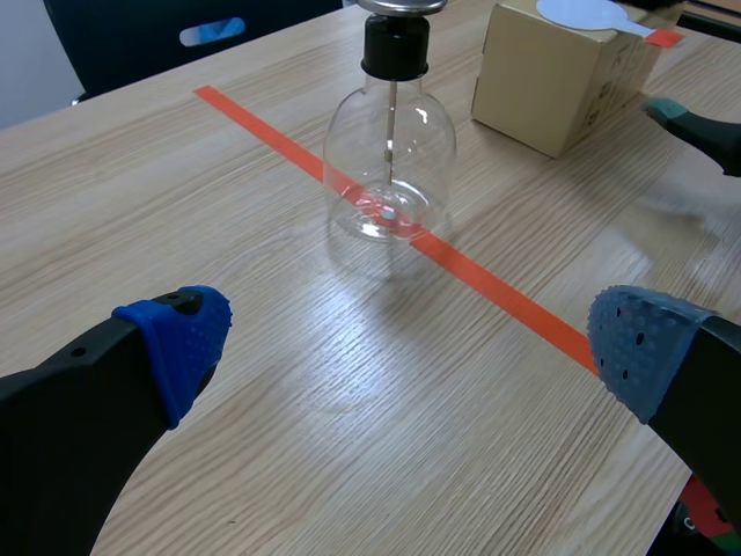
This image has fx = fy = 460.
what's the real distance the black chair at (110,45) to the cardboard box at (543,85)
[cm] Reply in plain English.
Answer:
Straight line: 59.5 centimetres.
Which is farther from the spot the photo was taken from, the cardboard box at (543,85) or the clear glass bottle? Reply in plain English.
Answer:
The cardboard box is deeper.
